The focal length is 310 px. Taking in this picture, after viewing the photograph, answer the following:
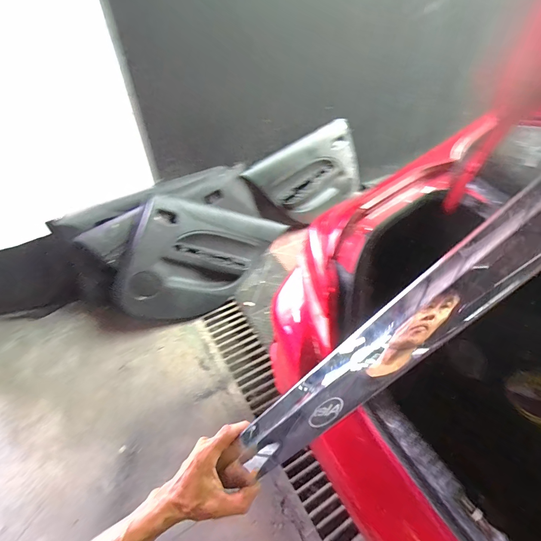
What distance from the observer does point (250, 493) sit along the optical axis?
40.3 centimetres

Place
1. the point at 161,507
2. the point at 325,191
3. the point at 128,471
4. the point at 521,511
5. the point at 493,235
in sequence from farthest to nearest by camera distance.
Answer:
1. the point at 325,191
2. the point at 128,471
3. the point at 521,511
4. the point at 161,507
5. the point at 493,235

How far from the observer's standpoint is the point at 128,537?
1.260 ft

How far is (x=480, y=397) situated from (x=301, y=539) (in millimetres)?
845

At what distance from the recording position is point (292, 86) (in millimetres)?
1888

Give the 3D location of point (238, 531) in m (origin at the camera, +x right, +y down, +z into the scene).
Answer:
(-0.119, 0.988, 1.185)

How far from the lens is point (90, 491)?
1.232 m

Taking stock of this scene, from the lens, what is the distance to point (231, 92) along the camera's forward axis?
167.1 cm

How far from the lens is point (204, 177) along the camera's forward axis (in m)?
1.648

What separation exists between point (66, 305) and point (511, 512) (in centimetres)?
204.2

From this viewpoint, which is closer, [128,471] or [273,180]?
[128,471]

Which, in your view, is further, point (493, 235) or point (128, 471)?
point (128, 471)

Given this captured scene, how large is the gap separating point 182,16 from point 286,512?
2109 mm

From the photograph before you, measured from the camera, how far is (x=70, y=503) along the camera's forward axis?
121.1 centimetres

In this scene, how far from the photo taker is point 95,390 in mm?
1471

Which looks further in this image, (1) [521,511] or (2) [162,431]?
(2) [162,431]

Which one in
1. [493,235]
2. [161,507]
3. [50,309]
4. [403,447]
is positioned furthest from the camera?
[50,309]

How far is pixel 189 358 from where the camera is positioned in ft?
5.269

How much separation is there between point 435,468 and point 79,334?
1.645 metres

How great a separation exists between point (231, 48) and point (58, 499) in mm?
2152

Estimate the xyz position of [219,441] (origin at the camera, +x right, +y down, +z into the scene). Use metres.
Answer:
(-0.066, 0.223, 0.410)

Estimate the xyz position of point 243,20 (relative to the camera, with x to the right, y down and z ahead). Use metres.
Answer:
(-0.145, -1.325, 1.664)

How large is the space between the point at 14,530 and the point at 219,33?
227.4 centimetres
